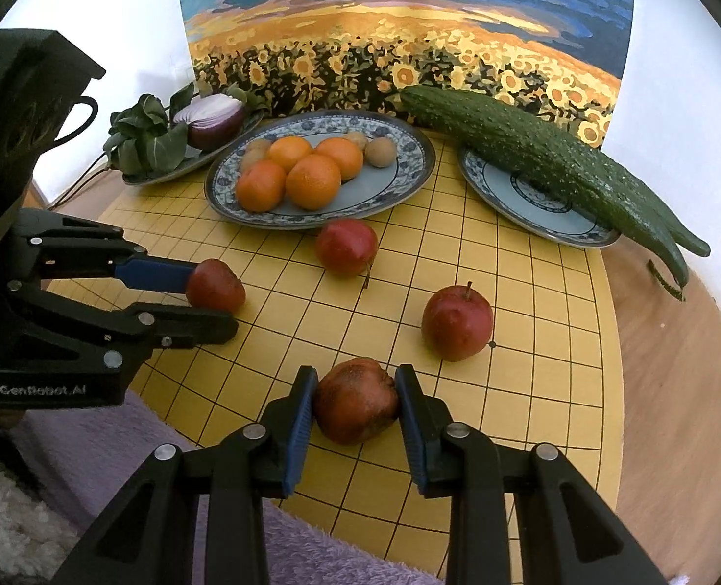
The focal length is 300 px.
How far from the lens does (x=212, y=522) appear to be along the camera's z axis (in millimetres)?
42

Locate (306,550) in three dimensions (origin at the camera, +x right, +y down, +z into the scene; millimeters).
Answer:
(-20, 95, 80)

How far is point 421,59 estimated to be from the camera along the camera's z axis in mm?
219

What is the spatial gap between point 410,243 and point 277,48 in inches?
10.73

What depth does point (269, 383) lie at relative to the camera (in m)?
0.13

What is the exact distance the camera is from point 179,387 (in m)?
0.13

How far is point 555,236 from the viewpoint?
16.0 cm

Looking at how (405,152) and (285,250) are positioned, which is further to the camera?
(405,152)

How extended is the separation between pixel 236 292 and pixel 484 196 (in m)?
0.16

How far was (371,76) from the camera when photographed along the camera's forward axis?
0.25 meters

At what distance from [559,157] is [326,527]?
245 millimetres

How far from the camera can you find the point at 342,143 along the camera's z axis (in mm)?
185

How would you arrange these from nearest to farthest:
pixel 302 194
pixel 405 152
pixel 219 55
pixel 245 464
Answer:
pixel 245 464, pixel 302 194, pixel 405 152, pixel 219 55

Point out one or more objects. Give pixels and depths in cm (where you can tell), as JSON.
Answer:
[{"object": "blue patterned plate", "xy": [406, 173], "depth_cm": 20.1}, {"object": "sunflower painting", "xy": [406, 33]}, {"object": "brownish-red apple", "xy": [357, 401], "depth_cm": 9.4}, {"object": "long cucumber", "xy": [543, 154], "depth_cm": 16.1}, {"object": "small blue plate", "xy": [517, 199], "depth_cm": 19.2}]

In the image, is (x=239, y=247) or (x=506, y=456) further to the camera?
(x=239, y=247)

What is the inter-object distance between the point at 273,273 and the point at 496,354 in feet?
0.41

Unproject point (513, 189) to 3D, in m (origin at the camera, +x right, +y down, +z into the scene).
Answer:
(0.117, -0.079, 0.199)

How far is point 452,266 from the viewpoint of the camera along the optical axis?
16.3cm
